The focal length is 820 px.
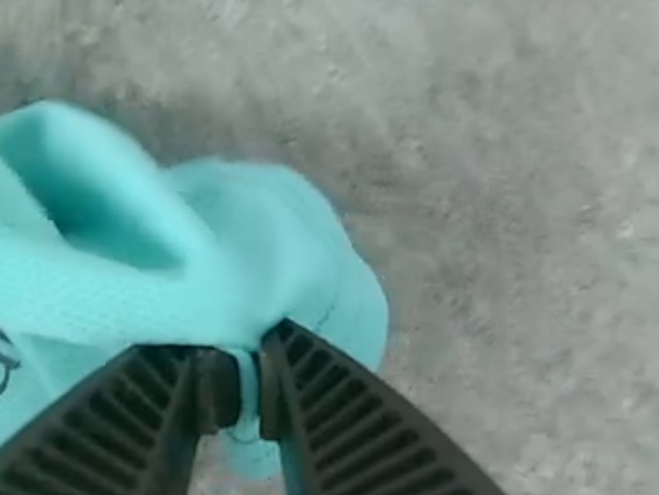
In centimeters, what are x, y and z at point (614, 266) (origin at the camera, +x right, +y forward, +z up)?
(11.1, 32.6, -0.7)

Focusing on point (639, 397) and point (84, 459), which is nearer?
point (84, 459)

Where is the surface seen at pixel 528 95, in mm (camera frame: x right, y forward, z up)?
(73, 303, 56)

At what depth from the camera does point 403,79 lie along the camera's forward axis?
0.283m

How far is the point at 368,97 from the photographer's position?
279 millimetres

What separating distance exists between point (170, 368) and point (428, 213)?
0.186m

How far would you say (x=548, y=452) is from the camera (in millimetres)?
321

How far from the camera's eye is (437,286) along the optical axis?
0.297 meters

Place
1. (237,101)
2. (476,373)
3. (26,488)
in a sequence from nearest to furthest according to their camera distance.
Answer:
(26,488) → (237,101) → (476,373)

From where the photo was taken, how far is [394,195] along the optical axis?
11.27 inches

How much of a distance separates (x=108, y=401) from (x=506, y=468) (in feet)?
0.782

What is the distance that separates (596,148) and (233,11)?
0.150 m

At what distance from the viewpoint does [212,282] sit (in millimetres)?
132

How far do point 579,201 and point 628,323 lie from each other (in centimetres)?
5.4

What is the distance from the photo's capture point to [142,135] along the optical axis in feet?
0.827

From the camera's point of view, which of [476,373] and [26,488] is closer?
[26,488]

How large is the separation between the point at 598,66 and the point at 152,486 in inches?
10.55

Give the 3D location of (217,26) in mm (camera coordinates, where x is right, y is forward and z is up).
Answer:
(-36, 257, 71)

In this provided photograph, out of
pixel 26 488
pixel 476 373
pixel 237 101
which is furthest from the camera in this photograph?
pixel 476 373

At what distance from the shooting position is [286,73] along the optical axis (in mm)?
268

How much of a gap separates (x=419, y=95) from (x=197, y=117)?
0.080 metres

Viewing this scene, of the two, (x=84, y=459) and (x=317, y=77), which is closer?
(x=84, y=459)

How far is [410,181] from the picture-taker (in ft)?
0.946
